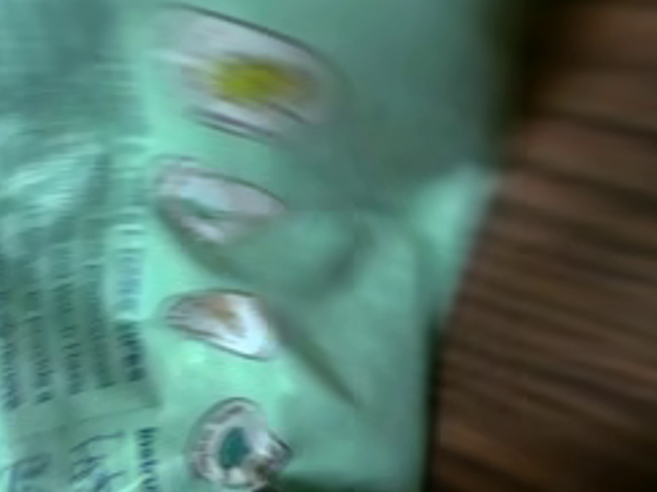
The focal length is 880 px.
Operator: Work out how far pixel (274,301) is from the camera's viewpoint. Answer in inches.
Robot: 3.6
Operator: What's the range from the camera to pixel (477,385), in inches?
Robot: 3.7
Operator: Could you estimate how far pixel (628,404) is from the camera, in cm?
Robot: 8.5
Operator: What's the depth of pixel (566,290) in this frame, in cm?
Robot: 8.7
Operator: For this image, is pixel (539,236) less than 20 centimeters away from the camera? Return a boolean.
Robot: True
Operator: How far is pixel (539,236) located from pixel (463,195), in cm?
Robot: 0.9
